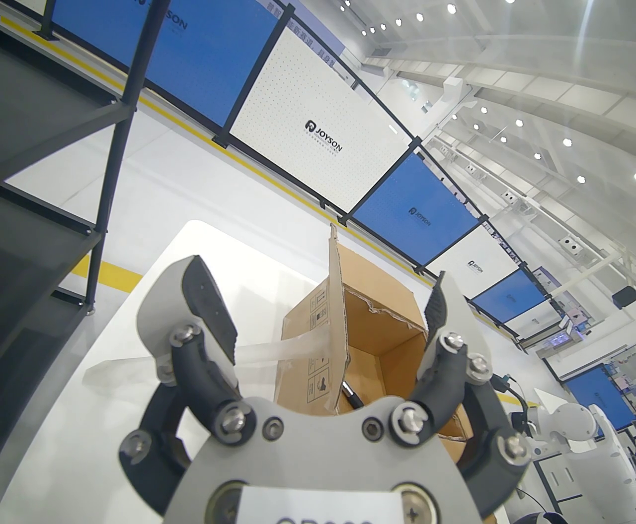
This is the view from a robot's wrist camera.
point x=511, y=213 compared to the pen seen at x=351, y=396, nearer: the pen seen at x=351, y=396
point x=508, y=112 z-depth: 5.03 m
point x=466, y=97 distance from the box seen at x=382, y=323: 7.07 m
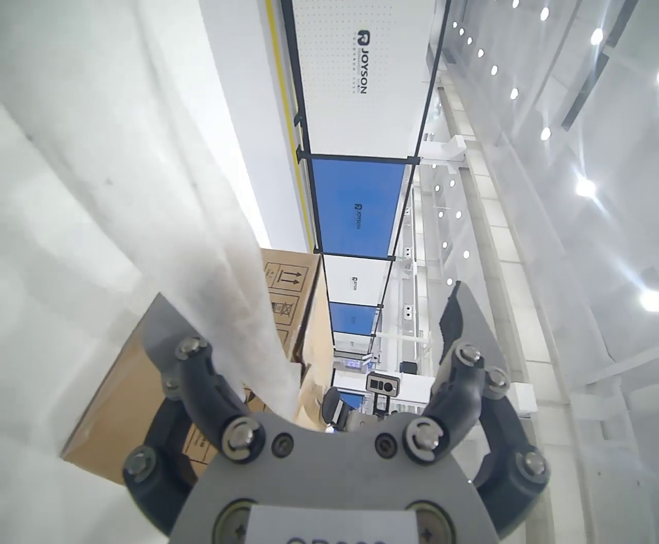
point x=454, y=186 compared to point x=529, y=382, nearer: point x=529, y=382
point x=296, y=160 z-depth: 2.31 m
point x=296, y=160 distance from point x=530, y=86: 5.37 m
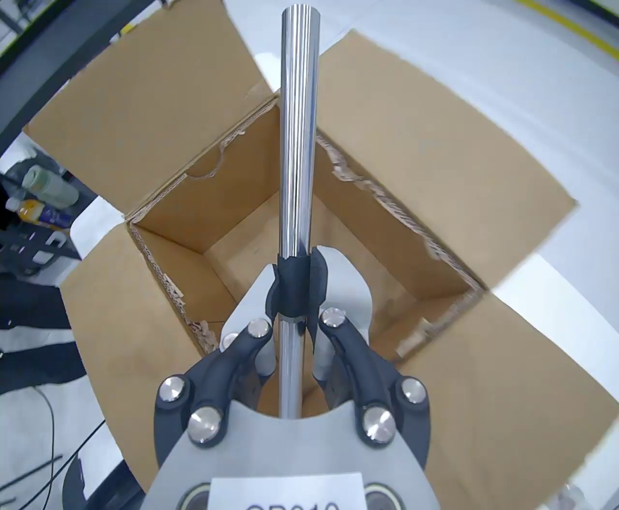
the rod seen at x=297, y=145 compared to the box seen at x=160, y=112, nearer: the rod
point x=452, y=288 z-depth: 0.23 m
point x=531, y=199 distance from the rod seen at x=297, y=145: 0.23 m
